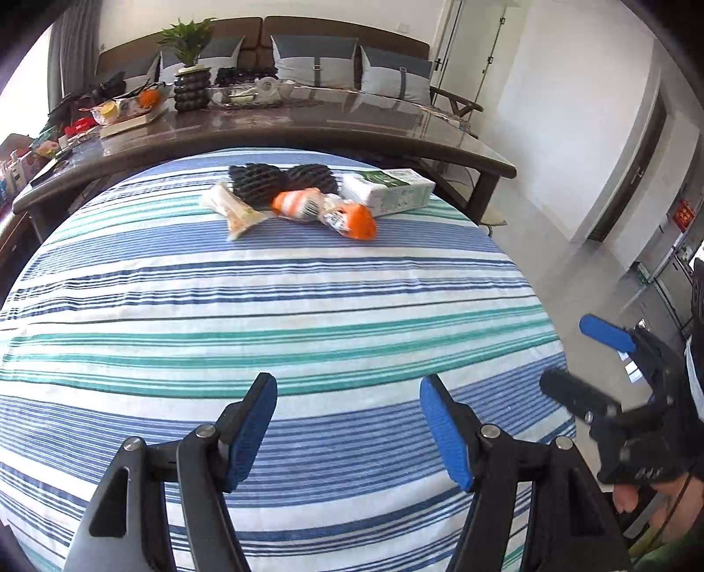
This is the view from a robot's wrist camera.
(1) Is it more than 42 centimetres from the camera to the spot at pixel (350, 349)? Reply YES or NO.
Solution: NO.
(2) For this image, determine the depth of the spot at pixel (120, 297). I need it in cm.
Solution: 16.9 centimetres, roughly.
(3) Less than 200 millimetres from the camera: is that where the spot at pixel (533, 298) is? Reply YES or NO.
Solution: NO.
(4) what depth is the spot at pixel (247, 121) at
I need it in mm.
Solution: About 409 millimetres from the camera.
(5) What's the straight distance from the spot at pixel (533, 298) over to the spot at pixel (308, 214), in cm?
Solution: Just about 26.8 centimetres.
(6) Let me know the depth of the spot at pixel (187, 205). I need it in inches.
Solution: Approximately 10.2 inches.
